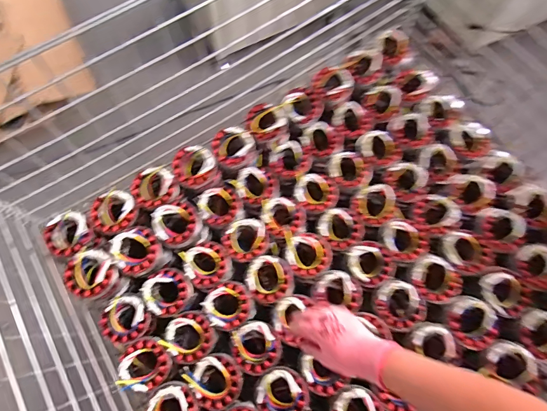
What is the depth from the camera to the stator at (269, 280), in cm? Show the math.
Opposite edges: (267, 254), (267, 305)
Actual size across the view ≈ 9.8 cm
Size in the image = 305 - 254 = 51 px
Focal length ≈ 370 px
Distance from the camera = focal length · actual size / size in the image = 370 · 9.8 / 51 = 71.1 cm
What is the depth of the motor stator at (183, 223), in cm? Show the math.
Opposite edges: (155, 235), (199, 215)
Actual size across the view ≈ 9.5 cm
Size in the image = √((199 - 155)² + (235 - 215)²) = 48 px
Distance from the camera = focal length · actual size / size in the image = 370 · 9.5 / 48 = 73.2 cm
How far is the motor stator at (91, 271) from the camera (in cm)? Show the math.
Opposite edges: (63, 275), (120, 275)
Actual size across the view ≈ 10.8 cm
Size in the image = 120 - 63 = 57 px
Distance from the camera = focal length · actual size / size in the image = 370 · 10.8 / 57 = 70.1 cm
